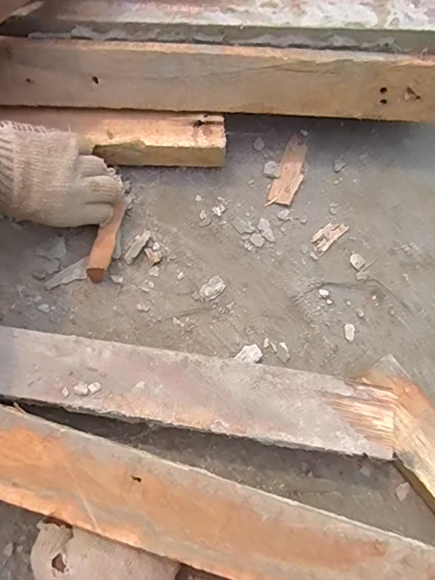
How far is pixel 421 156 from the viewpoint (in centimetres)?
53.0

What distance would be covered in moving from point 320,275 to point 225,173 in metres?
0.162

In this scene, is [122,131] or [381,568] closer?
[381,568]

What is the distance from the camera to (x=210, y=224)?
495 millimetres

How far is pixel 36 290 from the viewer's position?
0.463m

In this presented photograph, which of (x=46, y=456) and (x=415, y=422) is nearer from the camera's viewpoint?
(x=46, y=456)

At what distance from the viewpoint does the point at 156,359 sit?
0.380m

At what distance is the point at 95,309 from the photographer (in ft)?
1.506

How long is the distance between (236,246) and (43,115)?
0.830ft

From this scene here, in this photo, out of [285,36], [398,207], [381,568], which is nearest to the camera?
[381,568]

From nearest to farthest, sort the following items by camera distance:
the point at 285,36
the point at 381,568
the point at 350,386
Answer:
the point at 381,568 < the point at 350,386 < the point at 285,36

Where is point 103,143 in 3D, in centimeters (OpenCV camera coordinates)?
(-12.0, -15.4, 47.2)

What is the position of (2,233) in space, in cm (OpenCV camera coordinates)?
(-23.3, -6.1, 48.5)

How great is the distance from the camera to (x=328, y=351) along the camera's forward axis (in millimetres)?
451

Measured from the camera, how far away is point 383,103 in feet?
1.537

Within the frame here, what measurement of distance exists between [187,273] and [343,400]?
0.204 meters

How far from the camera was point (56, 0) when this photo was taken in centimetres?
45.5

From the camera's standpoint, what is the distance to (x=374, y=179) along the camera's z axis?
519 millimetres

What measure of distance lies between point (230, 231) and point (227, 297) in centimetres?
7.7

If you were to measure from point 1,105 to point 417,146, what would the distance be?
471 millimetres

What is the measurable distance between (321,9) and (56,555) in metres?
0.550

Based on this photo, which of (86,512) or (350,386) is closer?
(86,512)

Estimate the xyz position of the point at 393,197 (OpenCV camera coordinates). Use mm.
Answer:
(201, -106, 511)
